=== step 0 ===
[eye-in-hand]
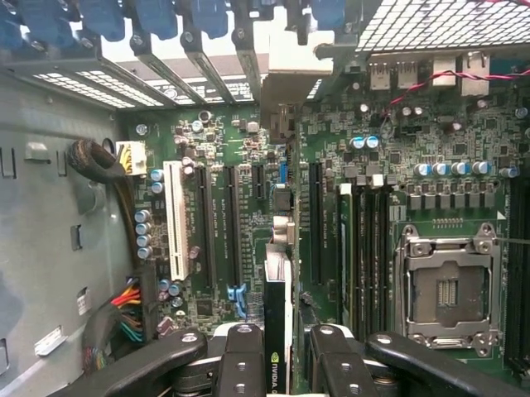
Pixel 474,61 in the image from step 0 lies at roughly 19.6 cm from the camera.
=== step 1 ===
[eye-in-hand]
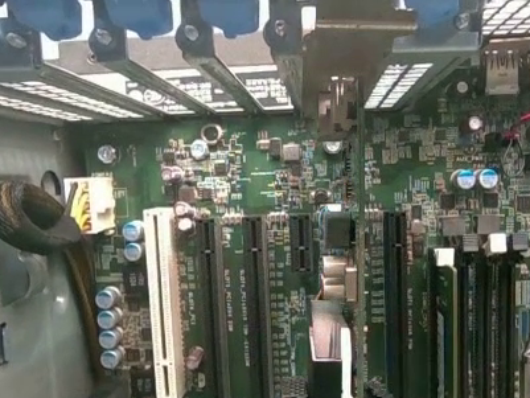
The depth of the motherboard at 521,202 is 21.8 cm.
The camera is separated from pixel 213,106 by 21.8 cm.
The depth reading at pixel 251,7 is 11.2 cm.
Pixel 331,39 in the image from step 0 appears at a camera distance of 12.4 cm.
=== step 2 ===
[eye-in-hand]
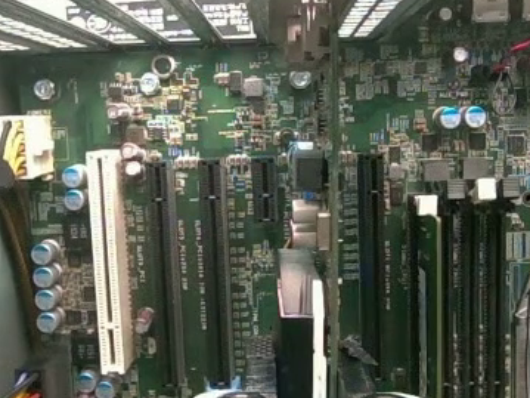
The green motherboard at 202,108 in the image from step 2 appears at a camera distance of 22.7 cm.
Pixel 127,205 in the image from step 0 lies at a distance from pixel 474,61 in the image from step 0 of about 24.9 cm.
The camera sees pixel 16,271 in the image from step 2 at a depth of 23.3 cm.
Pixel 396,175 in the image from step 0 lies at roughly 23.4 cm from the camera.
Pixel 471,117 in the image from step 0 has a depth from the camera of 22.7 cm.
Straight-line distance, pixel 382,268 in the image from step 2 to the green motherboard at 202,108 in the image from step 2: 9.4 cm.
